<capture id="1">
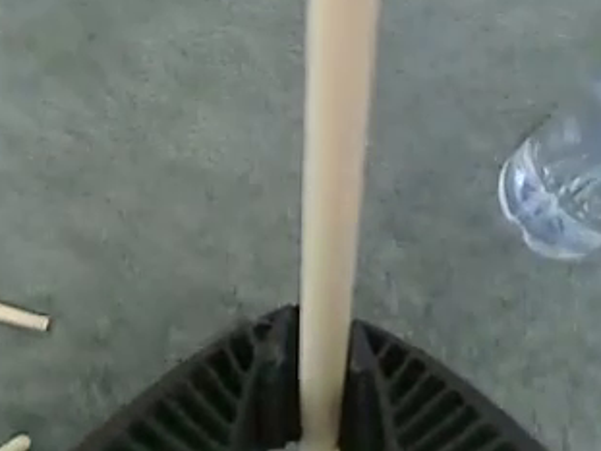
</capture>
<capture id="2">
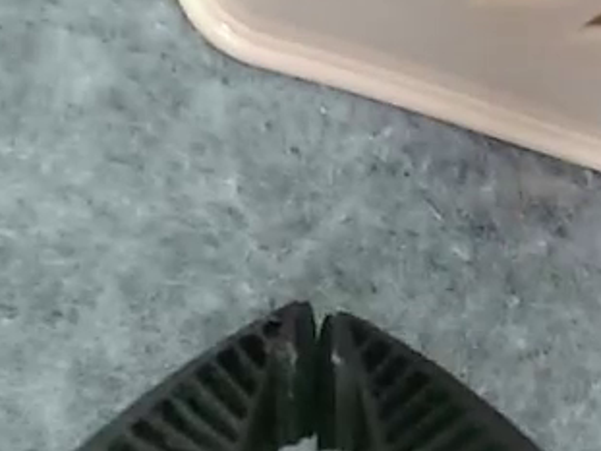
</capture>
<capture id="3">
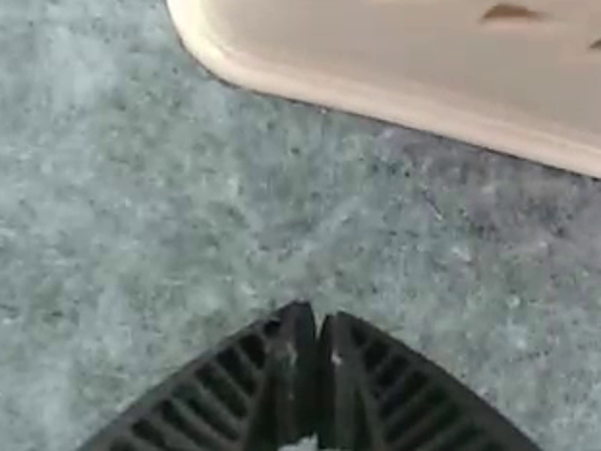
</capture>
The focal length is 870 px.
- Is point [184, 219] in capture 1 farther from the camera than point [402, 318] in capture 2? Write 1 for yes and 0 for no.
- 1
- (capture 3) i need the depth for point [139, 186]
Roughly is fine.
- around 0.15 meters
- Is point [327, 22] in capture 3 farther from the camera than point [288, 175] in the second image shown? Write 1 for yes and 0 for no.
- 0
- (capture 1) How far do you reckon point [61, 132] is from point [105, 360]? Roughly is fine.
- around 0.10 meters
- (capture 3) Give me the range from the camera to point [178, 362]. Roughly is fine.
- around 0.15 meters
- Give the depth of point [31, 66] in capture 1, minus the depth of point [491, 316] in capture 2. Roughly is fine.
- 0.24 meters
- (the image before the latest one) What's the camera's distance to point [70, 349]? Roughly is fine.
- around 0.14 meters
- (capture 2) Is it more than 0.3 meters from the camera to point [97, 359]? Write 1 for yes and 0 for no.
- 0
